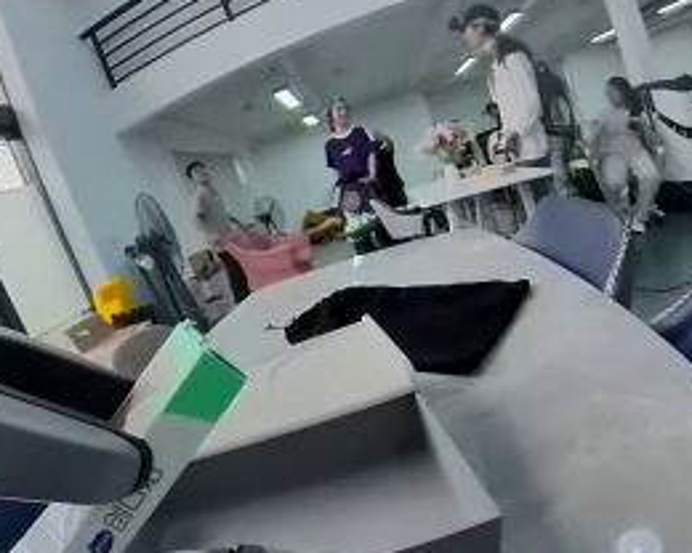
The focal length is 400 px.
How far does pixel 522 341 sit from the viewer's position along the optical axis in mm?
434

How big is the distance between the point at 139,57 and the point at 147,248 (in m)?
2.260

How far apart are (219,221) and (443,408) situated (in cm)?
312.2

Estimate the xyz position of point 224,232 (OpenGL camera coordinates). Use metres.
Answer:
(-0.991, 0.388, -3.292)

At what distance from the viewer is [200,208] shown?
3.105 m

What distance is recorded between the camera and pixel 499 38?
1.986 metres

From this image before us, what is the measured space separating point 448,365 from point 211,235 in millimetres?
3117

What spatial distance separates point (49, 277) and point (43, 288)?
0.128m

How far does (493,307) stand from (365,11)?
3762mm

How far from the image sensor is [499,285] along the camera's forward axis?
57.5 cm

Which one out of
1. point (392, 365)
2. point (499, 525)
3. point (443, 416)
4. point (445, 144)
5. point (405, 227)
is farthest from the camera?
point (405, 227)

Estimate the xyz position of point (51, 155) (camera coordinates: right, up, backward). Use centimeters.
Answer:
(-242.0, 116.1, -287.3)

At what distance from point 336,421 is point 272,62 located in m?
4.386

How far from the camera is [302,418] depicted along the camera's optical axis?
27.4cm

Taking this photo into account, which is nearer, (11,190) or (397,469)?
(397,469)

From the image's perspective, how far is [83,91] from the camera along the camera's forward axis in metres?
3.404

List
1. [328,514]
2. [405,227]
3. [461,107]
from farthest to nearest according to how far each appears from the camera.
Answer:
[461,107] > [405,227] > [328,514]

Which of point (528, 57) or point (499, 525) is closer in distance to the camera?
point (499, 525)

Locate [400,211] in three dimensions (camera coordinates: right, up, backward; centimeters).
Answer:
(31.6, 37.6, -241.5)

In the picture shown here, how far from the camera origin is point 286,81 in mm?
4473

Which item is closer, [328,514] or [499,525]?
[499,525]

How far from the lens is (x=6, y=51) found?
8.680ft

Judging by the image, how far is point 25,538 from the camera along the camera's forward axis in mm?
271
